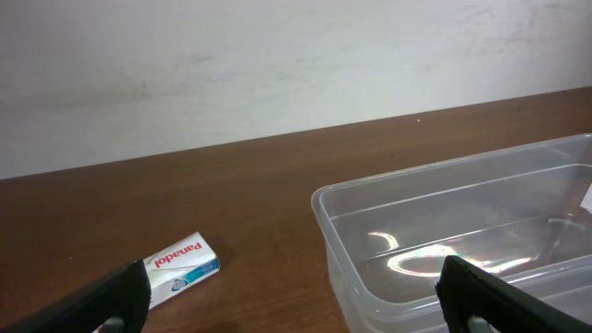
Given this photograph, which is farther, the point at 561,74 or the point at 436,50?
the point at 561,74

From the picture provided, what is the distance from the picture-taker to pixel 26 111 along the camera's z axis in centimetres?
51.7

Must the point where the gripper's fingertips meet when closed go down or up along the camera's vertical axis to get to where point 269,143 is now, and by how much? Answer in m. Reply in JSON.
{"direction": "up", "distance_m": 0.080}

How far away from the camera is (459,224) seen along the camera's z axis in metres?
0.324

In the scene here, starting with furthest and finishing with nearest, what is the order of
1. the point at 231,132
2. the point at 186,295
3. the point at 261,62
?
the point at 231,132, the point at 261,62, the point at 186,295

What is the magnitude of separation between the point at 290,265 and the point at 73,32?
19.93 inches

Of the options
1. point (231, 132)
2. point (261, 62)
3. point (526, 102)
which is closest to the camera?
point (261, 62)

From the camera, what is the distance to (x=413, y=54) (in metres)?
0.605

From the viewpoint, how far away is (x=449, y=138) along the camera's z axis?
0.548 metres

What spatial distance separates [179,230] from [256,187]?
0.418 ft

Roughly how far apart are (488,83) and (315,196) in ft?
2.042

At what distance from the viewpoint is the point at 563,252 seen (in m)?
0.301

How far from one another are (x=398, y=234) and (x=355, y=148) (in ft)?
0.849

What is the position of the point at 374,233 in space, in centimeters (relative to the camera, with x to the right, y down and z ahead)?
(7.6, 6.6, 29.8)

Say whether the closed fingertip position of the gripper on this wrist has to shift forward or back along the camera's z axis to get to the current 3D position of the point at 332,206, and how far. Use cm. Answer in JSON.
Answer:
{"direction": "forward", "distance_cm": 17.3}

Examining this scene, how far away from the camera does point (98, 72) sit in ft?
1.679

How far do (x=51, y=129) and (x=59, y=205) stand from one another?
16.6cm

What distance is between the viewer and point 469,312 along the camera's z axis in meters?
0.080

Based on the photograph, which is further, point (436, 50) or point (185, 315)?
point (436, 50)

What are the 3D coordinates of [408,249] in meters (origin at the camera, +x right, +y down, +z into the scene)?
(0.119, 0.087, 0.319)

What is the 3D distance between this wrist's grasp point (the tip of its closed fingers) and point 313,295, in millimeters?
210

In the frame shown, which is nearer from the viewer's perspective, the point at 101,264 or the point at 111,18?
the point at 101,264

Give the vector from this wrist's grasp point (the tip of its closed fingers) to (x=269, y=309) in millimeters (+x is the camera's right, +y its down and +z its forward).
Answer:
(-24, 98, 181)

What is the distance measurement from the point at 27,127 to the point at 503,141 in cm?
83.8

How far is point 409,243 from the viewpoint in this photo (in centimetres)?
31.8

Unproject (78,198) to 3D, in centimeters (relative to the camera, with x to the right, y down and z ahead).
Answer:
(-35.4, 5.0, 48.0)

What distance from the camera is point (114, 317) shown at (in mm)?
79
